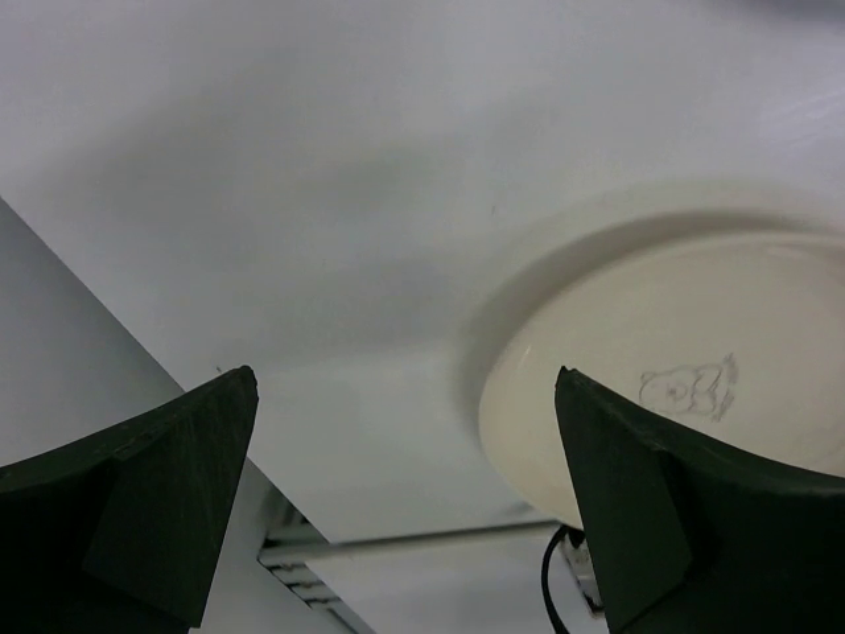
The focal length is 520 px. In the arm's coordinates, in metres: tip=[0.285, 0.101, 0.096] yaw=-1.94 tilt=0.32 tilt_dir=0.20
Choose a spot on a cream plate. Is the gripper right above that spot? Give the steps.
Cream plate: at (717, 333)
Where the gripper would land: (446, 248)
Offset right in the picture ≈ 0.120 m
Offset up in the picture ≈ -0.036 m
Picture right, in the arm's axes = (cos(yaw), sin(yaw)) = (cos(-1.94), sin(-1.94)) = (-0.361, -0.933)
Picture up, in the arm's axes = (-sin(yaw), cos(yaw)) = (0.933, -0.361)
Move = offset right × picture right + offset up × picture up = 0.120 × (-0.361, -0.933) + (-0.036) × (0.933, -0.361) = (-0.077, -0.099) m
Goal = tip + move = (0.285, 0.101) + (-0.077, -0.099) = (0.208, 0.002) m
Length of the move = √((-0.077)² + (-0.099)²) = 0.125 m
Lined up (within 0.02 m)? 0.125 ≥ 0.02, so no
